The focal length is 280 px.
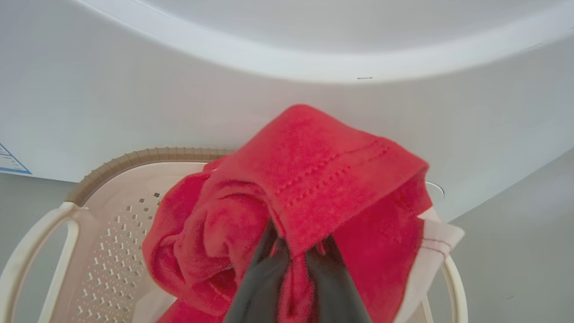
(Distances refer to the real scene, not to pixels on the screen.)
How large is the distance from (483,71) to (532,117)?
0.07 meters

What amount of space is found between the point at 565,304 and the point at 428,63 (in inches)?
19.69

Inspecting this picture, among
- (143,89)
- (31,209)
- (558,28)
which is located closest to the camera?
(558,28)

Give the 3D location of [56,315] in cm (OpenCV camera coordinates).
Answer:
(-16.8, 11.2, 20.5)

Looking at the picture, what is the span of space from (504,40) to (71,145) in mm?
368

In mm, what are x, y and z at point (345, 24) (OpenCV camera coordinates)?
(38, -89, 181)

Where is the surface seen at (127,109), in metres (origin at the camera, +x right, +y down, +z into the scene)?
(-0.128, -0.042, 0.234)

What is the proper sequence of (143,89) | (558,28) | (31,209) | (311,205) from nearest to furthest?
(311,205), (558,28), (143,89), (31,209)

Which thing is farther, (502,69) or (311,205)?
(502,69)

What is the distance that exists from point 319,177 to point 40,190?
402mm

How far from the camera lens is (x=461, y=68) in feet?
0.59

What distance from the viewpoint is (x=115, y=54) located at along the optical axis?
19.3 cm

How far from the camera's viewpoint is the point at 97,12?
0.574 ft

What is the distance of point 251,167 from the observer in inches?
4.04

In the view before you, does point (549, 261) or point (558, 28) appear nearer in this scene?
point (558, 28)

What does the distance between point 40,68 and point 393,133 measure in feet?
0.89

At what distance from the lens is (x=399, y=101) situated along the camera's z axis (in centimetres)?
20.8

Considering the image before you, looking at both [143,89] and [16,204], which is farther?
[16,204]

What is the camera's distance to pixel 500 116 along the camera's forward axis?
0.691 ft

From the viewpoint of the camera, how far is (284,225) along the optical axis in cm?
8.5

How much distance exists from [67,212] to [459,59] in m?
0.30

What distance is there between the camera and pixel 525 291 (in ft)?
1.30

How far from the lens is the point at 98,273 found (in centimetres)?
24.8
